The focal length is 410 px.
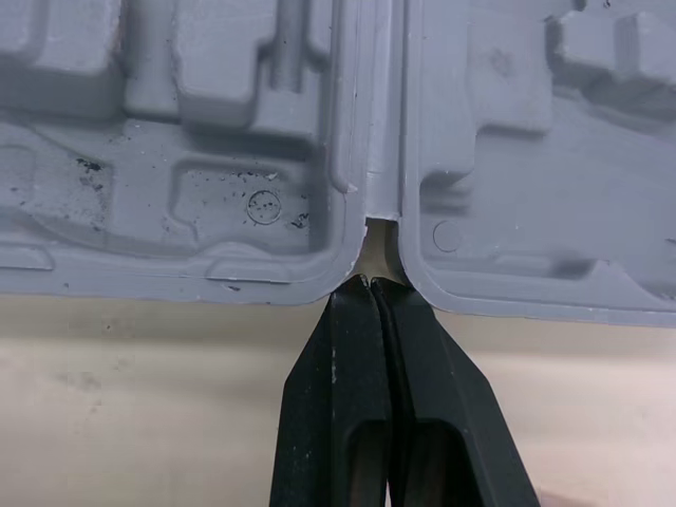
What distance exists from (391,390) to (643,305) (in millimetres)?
79

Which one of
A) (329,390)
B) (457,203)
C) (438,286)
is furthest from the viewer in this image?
(457,203)

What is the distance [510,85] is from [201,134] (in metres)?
0.08

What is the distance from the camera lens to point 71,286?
0.08 metres

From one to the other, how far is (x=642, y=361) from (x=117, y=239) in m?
0.16

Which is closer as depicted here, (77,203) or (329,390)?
(329,390)

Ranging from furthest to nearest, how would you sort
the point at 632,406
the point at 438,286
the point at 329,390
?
the point at 632,406, the point at 438,286, the point at 329,390

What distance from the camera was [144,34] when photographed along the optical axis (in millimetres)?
91

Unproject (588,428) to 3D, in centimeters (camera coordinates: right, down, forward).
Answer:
(7.8, 5.3, 12.6)

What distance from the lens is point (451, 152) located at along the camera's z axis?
9.5cm

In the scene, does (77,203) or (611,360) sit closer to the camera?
(77,203)

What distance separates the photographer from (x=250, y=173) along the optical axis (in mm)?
100

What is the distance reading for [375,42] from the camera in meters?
0.09

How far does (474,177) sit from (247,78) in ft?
0.21

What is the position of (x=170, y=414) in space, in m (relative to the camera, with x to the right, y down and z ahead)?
(-0.040, 0.037, 0.097)

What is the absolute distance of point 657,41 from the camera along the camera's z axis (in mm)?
116

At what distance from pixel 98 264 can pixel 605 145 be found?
143 millimetres

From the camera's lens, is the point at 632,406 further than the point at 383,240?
Yes

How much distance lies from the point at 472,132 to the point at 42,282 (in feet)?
0.31

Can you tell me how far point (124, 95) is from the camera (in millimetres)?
91

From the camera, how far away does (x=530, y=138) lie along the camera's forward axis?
118 millimetres

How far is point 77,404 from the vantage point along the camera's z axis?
9.4 cm

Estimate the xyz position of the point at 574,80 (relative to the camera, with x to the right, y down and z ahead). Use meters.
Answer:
(0.069, -0.052, 0.119)
